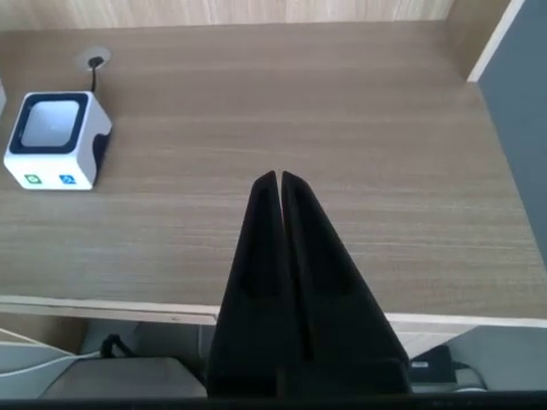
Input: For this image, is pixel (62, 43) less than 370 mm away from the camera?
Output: no
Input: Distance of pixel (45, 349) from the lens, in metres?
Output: Maybe 0.975 m.
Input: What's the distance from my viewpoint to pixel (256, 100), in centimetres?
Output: The camera is 52.8 cm from pixel (256, 100).
